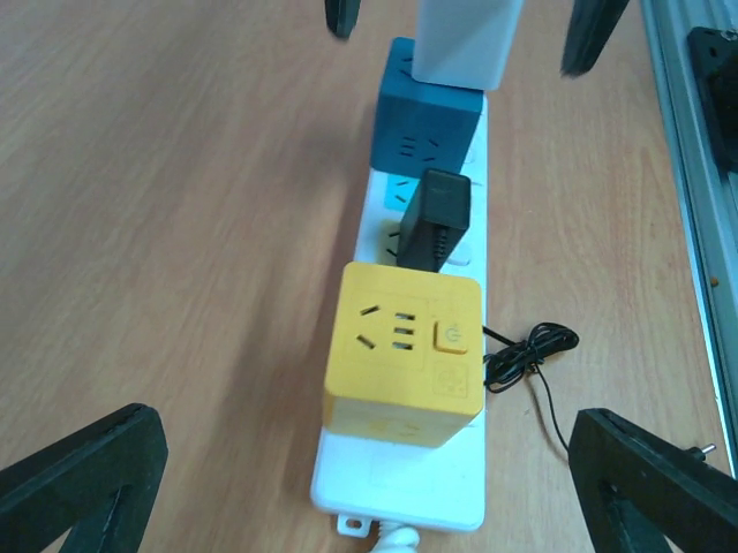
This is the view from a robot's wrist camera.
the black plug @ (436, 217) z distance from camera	21.9 cm
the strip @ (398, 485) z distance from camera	20.2 cm
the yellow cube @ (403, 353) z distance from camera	17.2 cm
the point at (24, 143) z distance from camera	32.9 cm
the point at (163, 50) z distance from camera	39.5 cm
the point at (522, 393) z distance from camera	25.9 cm
